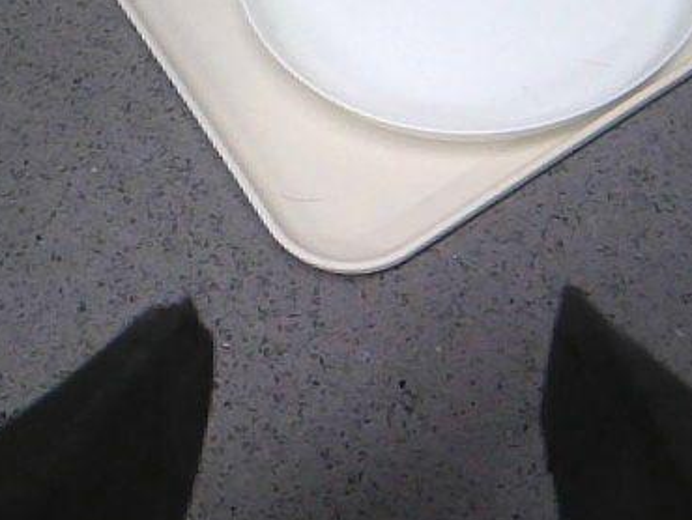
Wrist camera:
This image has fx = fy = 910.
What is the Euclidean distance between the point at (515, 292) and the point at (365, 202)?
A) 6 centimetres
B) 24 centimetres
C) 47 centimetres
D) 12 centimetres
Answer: A) 6 centimetres
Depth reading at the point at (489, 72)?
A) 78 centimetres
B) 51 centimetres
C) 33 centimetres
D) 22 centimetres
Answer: C) 33 centimetres
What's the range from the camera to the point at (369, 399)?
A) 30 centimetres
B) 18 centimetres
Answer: A) 30 centimetres
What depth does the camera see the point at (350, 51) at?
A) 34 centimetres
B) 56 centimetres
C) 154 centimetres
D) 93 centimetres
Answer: A) 34 centimetres
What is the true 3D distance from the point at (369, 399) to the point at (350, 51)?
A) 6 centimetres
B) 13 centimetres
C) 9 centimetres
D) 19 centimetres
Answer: B) 13 centimetres
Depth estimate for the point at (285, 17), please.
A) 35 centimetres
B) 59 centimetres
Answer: A) 35 centimetres
